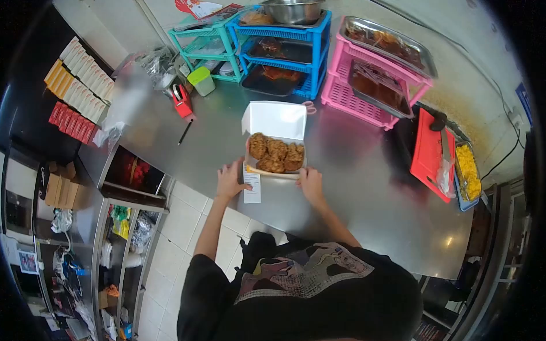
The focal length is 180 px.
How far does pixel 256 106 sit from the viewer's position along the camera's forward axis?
53.7 centimetres

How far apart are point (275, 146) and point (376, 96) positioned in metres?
0.350

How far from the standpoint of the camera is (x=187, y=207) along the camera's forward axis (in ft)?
4.655

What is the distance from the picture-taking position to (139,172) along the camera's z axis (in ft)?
3.758

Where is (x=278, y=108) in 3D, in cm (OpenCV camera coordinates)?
(1.9, -18.9, 52.7)

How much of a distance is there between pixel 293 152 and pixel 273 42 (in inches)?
18.37

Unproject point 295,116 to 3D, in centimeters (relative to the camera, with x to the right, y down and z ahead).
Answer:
(6.8, -16.4, 52.3)

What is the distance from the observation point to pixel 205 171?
1102 mm

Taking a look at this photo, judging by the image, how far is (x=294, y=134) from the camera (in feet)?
1.811

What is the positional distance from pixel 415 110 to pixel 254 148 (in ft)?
2.364

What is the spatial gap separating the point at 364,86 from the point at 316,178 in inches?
12.24

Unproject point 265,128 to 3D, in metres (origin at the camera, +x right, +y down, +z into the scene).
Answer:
(-0.022, -0.136, 0.565)

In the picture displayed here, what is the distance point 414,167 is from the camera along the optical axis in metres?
0.467

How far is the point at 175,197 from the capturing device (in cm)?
141.2

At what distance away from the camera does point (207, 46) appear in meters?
0.640

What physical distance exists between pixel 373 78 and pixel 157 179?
5.992ft

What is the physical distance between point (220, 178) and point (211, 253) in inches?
9.55

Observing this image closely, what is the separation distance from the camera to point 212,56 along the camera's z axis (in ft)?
1.965
